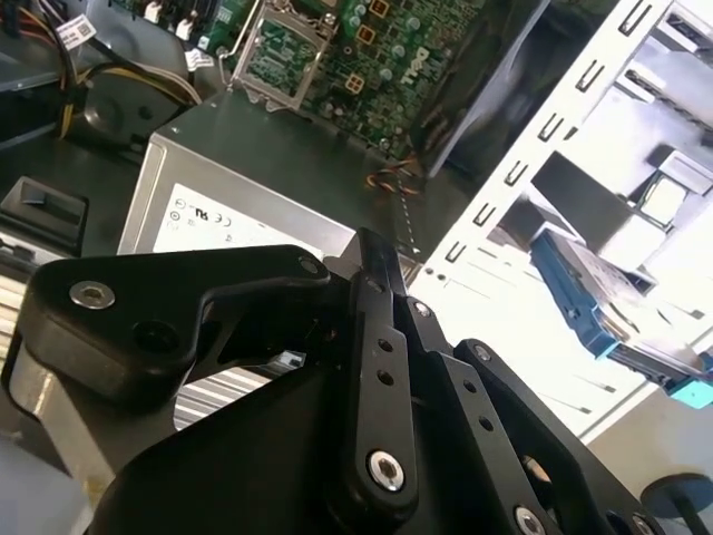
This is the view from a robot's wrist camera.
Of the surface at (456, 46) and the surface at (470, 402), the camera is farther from the surface at (456, 46).
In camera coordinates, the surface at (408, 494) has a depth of 2.4 inches.
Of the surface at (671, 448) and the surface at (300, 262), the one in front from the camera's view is the surface at (300, 262).
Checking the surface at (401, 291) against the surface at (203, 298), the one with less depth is the surface at (203, 298).
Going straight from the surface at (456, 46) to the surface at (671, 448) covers 85.7 inches.
